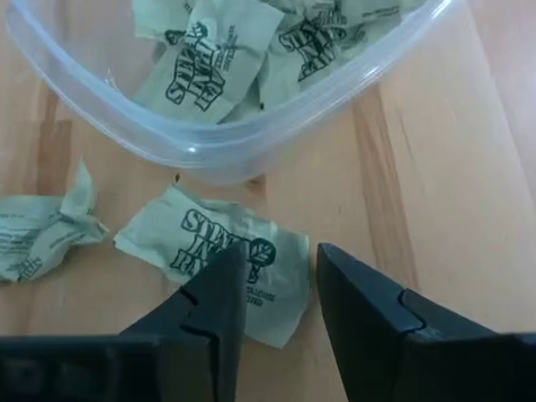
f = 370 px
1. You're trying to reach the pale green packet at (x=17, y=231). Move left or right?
left
